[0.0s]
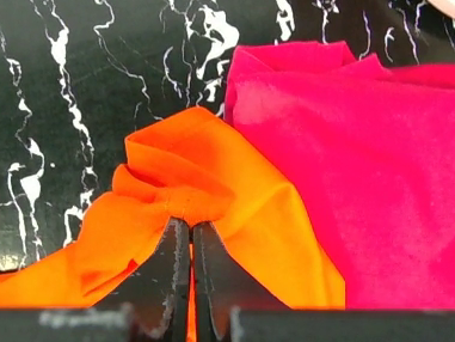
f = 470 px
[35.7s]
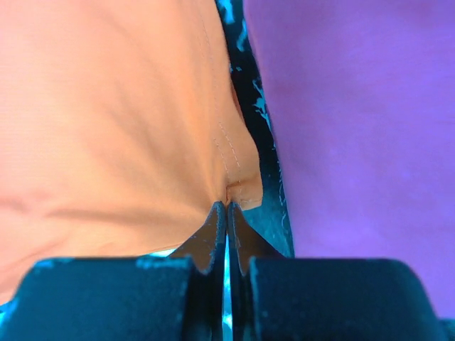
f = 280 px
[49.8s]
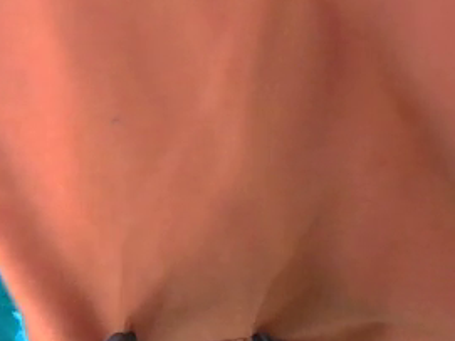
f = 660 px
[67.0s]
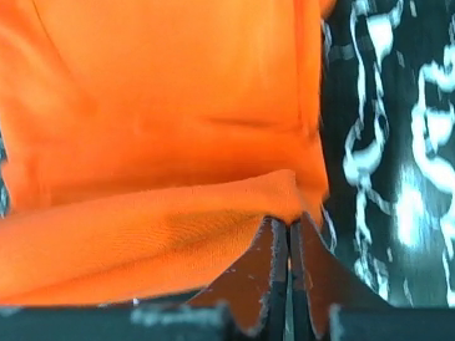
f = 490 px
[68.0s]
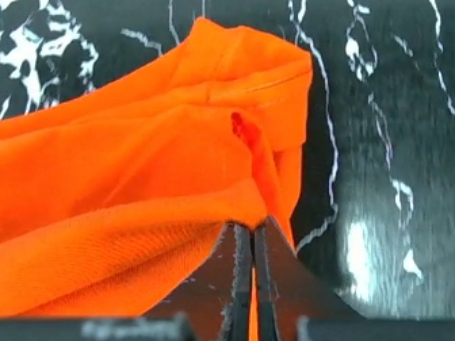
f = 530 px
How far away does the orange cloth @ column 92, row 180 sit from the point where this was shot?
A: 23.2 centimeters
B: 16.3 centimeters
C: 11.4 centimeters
A
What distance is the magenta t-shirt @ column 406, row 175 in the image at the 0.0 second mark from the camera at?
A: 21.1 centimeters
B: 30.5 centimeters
B
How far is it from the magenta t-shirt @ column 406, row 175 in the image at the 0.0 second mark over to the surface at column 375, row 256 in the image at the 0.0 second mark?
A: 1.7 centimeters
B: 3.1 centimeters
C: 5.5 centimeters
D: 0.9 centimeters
C
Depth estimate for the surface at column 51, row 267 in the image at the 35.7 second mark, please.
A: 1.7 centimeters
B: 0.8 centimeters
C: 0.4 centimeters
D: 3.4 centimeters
D
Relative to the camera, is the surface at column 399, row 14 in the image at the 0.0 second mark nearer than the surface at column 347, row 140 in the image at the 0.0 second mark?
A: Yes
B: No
B
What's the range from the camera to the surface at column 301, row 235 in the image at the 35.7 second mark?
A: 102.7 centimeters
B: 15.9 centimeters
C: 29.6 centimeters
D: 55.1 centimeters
B
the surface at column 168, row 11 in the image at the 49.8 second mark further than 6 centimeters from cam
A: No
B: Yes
B
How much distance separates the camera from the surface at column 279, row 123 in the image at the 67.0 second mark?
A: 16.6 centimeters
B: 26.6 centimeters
B
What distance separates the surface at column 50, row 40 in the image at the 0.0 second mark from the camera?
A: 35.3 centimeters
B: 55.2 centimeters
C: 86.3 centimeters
A
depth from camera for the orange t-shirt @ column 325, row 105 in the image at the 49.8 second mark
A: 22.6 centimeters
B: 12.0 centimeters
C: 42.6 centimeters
B
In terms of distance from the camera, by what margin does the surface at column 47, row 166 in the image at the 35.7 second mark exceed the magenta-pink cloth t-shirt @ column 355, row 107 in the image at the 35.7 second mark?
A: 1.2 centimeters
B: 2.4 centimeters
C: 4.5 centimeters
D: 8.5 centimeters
D
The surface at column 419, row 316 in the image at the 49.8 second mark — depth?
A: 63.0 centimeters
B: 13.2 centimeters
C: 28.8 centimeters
B
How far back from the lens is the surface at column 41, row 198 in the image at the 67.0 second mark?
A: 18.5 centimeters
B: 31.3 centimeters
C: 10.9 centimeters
B
